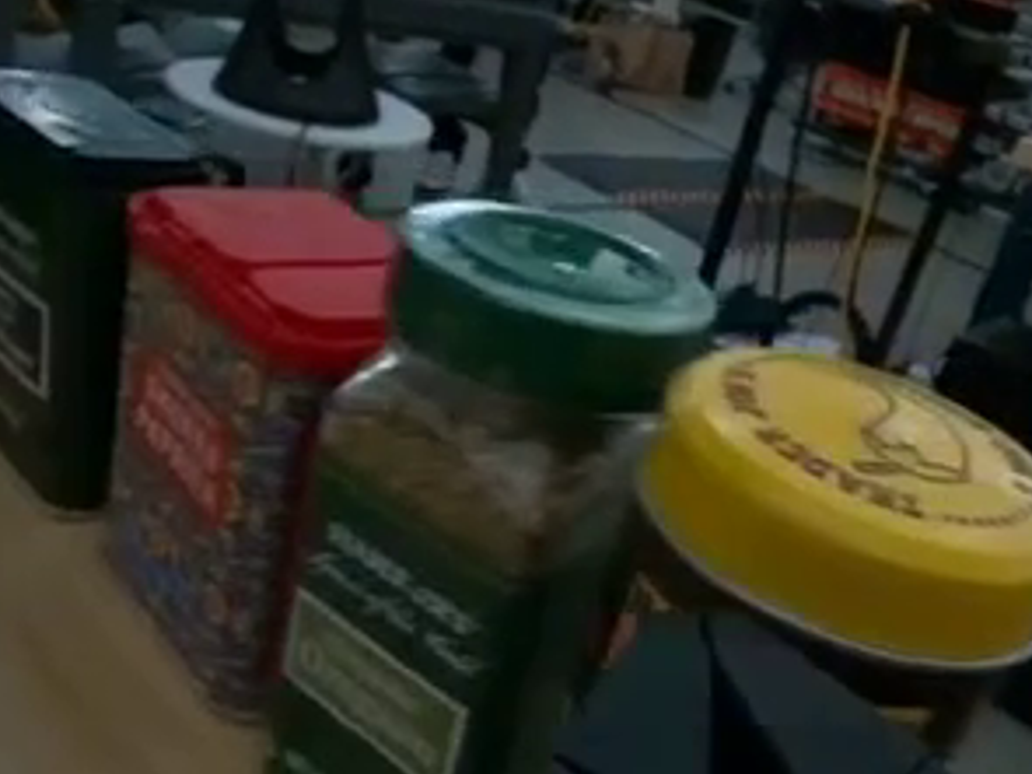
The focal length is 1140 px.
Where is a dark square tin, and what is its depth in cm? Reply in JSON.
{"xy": [40, 264], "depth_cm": 22.9}
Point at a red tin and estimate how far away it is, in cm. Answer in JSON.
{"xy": [239, 425], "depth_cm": 19.2}
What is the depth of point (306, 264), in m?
0.202
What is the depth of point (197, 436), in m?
0.202
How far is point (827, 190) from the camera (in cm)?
371.9
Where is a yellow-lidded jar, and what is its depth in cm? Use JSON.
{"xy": [844, 534], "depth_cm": 11.4}
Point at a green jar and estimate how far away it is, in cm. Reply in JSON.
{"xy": [481, 534], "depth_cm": 15.1}
